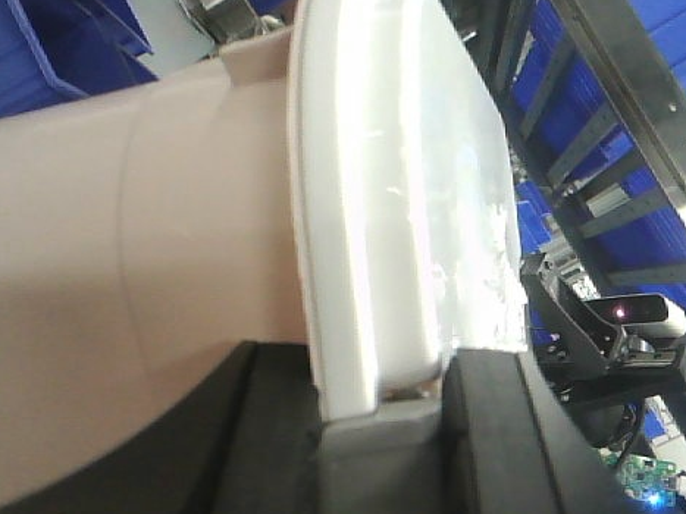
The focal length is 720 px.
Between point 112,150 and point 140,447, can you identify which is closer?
point 140,447

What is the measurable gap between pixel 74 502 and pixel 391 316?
0.144 ft

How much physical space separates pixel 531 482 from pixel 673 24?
1093 millimetres

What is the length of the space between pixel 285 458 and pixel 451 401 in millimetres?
22

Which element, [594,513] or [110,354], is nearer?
[594,513]

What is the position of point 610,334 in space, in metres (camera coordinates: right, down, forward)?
(0.161, 0.046, 0.437)

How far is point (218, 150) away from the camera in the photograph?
11.8 centimetres

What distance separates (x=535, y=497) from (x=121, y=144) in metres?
0.093

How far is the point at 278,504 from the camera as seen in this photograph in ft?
0.249

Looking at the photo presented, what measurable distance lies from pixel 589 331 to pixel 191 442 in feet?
1.273

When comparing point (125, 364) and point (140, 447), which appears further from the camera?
point (125, 364)

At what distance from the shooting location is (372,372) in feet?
0.311

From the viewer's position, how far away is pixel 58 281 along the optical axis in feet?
0.414

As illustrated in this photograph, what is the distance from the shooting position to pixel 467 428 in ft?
0.277

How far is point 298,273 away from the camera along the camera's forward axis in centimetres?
10.9

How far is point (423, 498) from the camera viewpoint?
85 mm

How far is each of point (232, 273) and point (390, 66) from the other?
0.129 feet

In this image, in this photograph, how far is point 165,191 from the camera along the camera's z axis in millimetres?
119

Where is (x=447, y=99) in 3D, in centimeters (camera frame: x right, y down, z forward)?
(1.9, -2.9, 13.5)

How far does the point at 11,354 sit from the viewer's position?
0.130 meters

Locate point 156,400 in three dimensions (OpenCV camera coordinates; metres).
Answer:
(-0.031, 0.024, 0.122)
